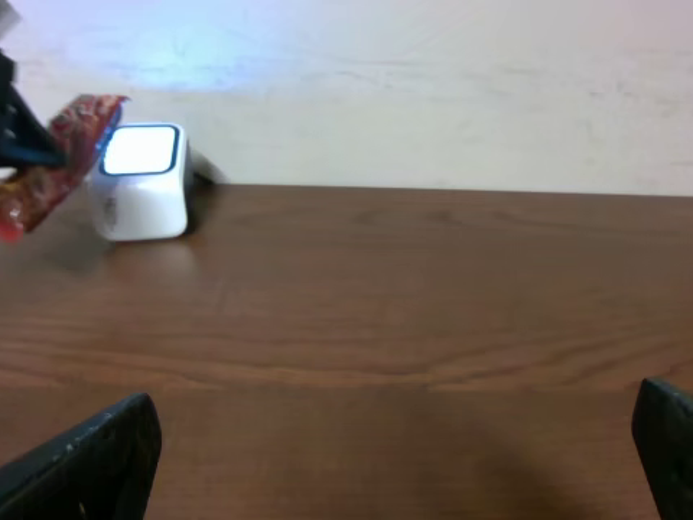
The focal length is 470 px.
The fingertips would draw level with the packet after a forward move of 0.275 m.
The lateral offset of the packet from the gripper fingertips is 0.267 m to the left.
